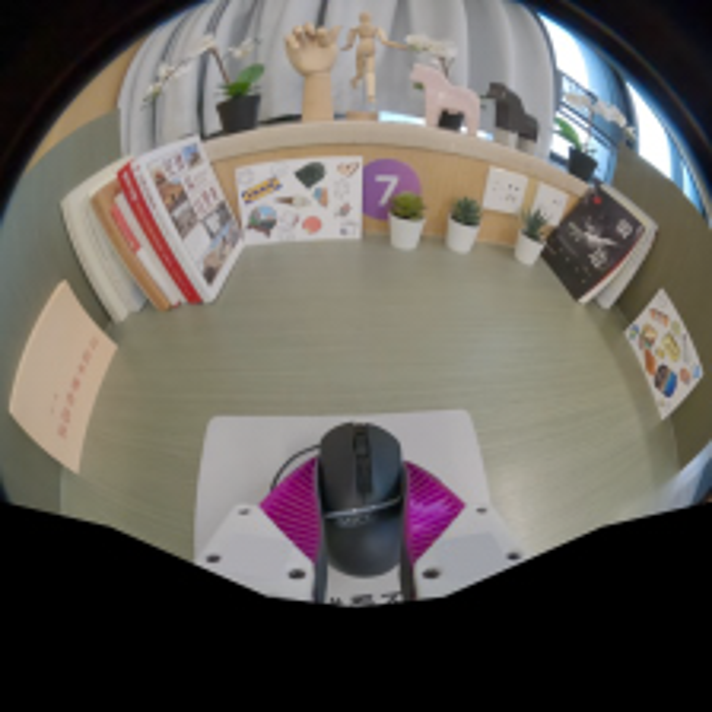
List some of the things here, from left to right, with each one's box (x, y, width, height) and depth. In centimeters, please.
- book: [130, 137, 115, 165]; 29.4 cm
- sticker sheet: [235, 156, 127, 89]; 39.2 cm
- small potted succulent: [388, 191, 38, 60]; 40.0 cm
- small potted succulent: [445, 197, 35, 57]; 40.2 cm
- white power outlet: [483, 168, 45, 45]; 37.7 cm
- small potted succulent: [515, 210, 32, 57]; 40.3 cm
- white power outlet: [531, 184, 38, 42]; 38.1 cm

